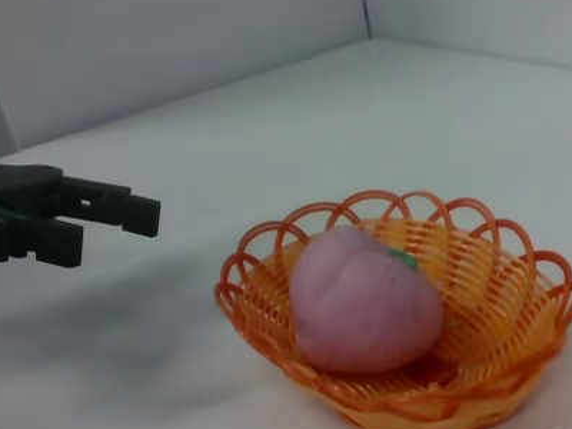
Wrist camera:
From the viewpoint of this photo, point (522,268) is 14 in away.
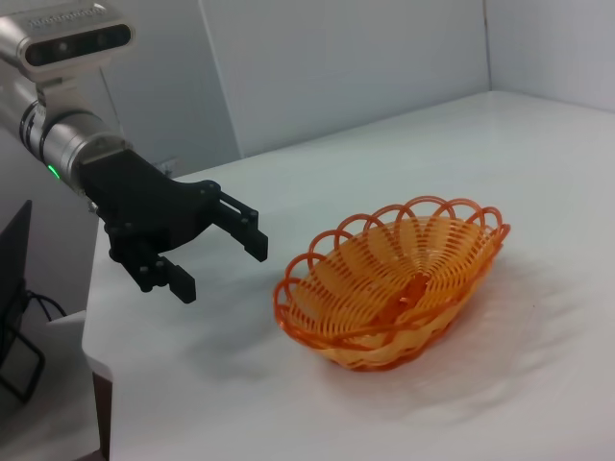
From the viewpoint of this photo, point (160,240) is 15 in away.
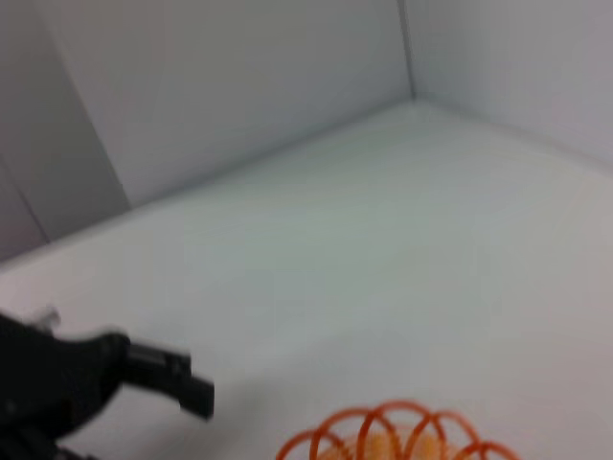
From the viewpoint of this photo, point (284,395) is 15 in away.
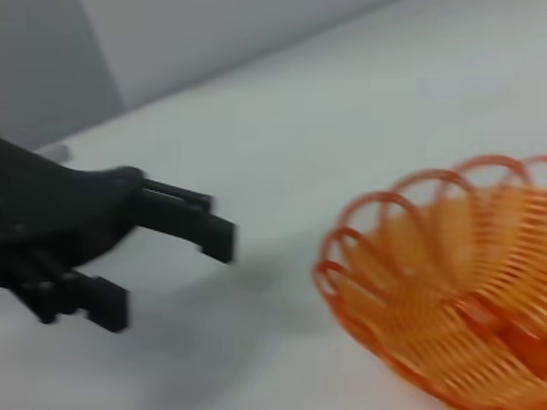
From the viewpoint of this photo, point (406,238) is 15 in away.
